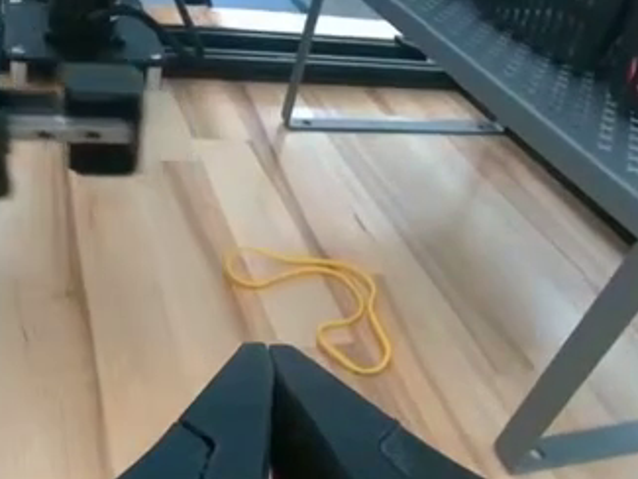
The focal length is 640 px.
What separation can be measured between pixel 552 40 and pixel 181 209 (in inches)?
8.68

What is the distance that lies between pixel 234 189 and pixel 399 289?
127 mm

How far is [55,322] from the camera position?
11.53 inches

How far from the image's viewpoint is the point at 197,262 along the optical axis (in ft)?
1.170

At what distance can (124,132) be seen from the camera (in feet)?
0.844

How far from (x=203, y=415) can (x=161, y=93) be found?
47.4 cm

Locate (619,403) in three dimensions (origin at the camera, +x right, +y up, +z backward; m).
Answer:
(0.154, -0.086, -0.358)

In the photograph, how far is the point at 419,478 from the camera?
63 millimetres

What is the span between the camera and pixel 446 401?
1.064 ft

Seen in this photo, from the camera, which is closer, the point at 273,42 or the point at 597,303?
the point at 597,303

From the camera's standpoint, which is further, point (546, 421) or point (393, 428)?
point (546, 421)

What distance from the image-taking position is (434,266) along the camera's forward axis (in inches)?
16.30

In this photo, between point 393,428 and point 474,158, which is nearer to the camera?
point 393,428

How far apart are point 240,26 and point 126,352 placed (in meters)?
0.420

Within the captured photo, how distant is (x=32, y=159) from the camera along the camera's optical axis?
15.47 inches

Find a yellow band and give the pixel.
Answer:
(346, 326)

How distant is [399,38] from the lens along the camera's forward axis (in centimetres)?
67.8

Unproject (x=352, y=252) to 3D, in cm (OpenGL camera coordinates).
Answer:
(1.9, -0.8, -40.3)
